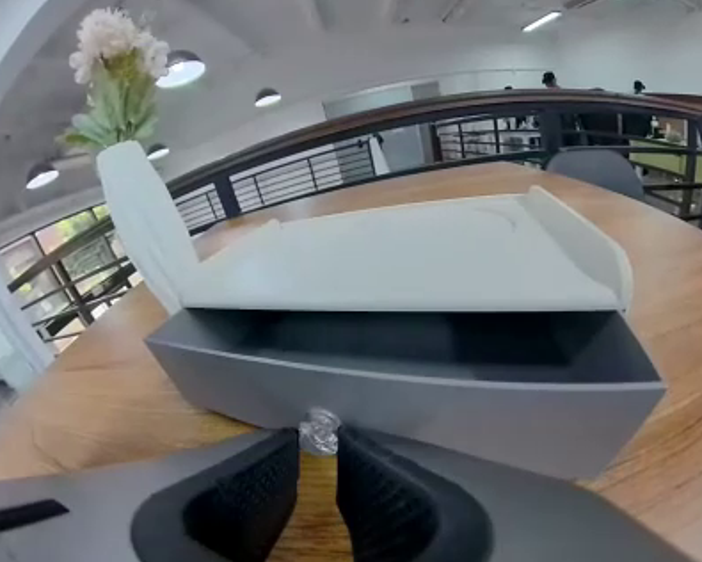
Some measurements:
the spot at pixel (269, 121) depth (from camera) ... 16 feet
the spot at pixel (315, 50) observed depth ... 13 feet
depth reading for the spot at pixel (349, 107) ... 17 feet
the spot at pixel (208, 128) depth from viewpoint ... 15 feet
line length the spot at pixel (349, 107) to the spot at pixel (137, 242) ... 20 feet
the spot at pixel (269, 121) to the spot at pixel (205, 365) dist ... 20 feet
range the spot at pixel (313, 207) to the spot at pixel (208, 128) ... 18 feet
